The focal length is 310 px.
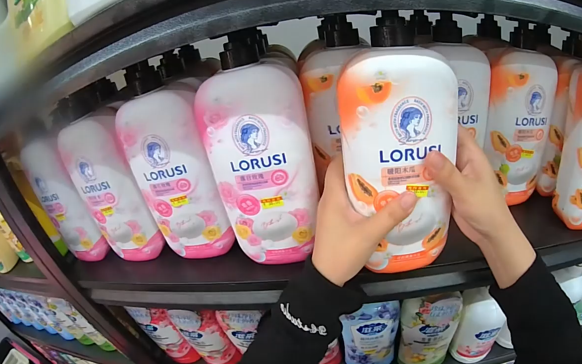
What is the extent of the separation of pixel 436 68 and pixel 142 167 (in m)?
0.301

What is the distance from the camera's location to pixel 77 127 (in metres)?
0.287

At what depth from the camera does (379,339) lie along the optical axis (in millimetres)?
441

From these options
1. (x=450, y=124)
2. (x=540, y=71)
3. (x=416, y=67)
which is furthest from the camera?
(x=540, y=71)

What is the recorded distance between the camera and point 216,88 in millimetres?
257

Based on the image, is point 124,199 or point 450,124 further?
point 124,199

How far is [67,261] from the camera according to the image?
42.3 centimetres

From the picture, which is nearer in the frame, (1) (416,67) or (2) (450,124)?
(1) (416,67)

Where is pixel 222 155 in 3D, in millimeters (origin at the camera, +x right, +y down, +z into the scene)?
(-65, -26, 284)

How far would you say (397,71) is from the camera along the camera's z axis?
204 mm

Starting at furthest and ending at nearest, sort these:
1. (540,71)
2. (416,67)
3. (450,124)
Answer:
(540,71)
(450,124)
(416,67)

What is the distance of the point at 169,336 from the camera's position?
0.524m

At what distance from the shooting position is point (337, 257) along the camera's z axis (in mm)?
260

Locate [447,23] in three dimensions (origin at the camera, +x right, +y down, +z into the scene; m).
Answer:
(0.162, -0.176, 0.265)

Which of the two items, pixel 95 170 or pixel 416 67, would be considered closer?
pixel 416 67

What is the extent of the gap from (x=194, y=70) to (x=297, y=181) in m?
0.202

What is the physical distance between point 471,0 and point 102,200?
1.406 ft

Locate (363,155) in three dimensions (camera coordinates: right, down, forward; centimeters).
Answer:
(5.8, -2.2, 24.1)

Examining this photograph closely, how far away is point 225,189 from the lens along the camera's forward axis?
308 millimetres

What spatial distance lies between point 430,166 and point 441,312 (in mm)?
271

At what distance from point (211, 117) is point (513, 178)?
36.8cm

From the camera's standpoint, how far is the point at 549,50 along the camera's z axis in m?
0.252

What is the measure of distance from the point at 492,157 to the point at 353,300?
0.809 feet
